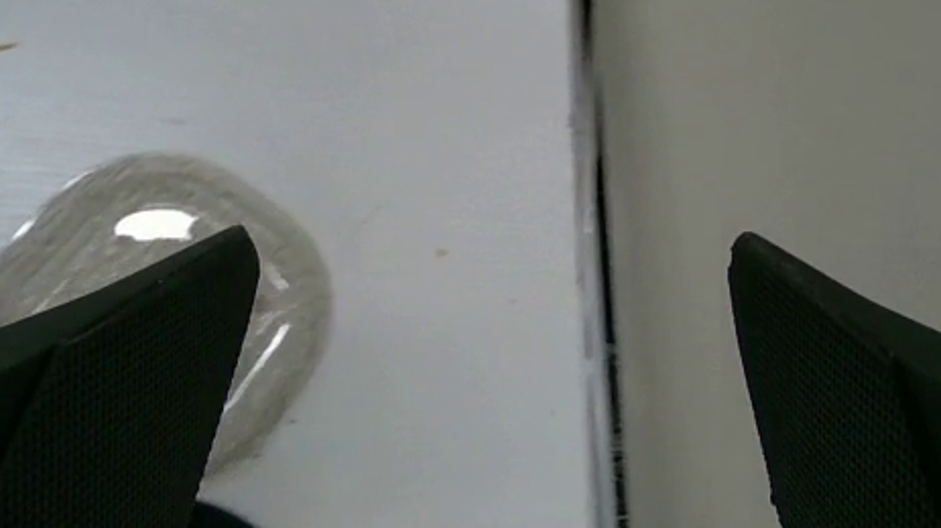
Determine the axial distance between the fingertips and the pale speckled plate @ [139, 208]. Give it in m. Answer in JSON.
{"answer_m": 0.145}
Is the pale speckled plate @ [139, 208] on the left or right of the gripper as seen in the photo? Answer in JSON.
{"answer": "left"}
